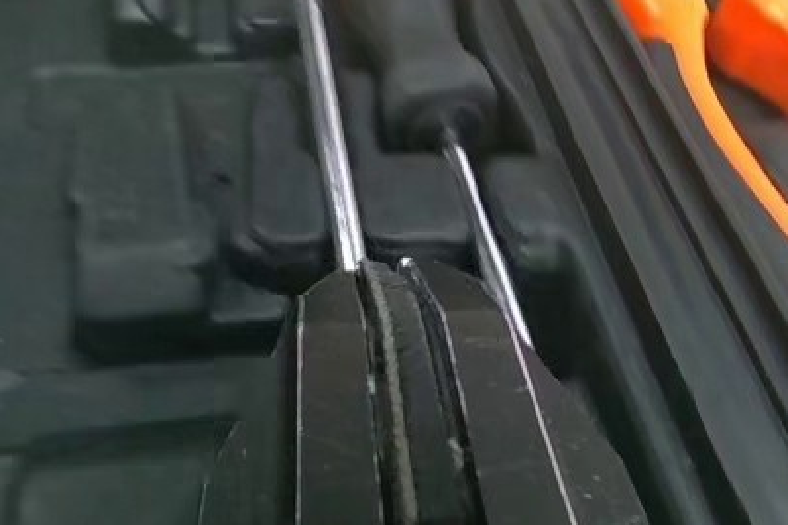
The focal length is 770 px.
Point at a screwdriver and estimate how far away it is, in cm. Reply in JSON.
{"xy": [439, 97], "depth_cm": 14.2}
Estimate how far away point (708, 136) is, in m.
0.135
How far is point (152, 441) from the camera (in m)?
0.115
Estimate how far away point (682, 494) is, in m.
0.098
